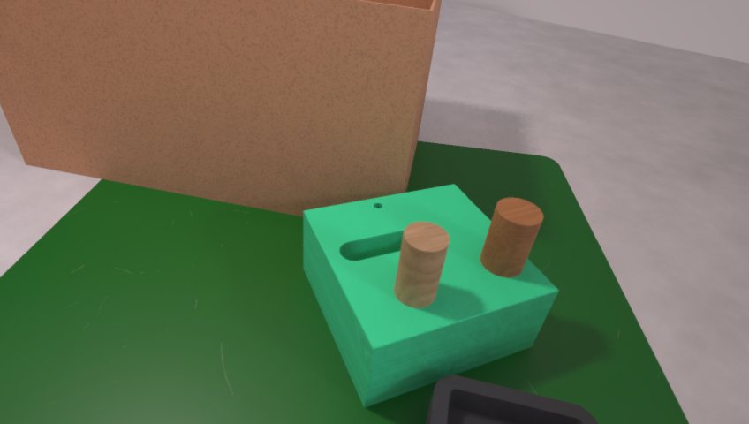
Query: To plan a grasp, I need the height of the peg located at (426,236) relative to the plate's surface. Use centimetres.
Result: 4.1 centimetres
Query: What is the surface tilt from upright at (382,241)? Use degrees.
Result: 0°
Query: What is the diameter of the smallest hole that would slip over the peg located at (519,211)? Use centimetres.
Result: 2.7 centimetres
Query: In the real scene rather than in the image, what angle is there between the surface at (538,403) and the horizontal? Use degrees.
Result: 1°
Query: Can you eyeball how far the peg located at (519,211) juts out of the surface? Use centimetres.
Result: 4.0 centimetres
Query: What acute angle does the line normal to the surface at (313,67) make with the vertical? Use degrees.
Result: 90°
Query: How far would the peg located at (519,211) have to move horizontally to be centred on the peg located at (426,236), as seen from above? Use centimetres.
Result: 6.4 centimetres
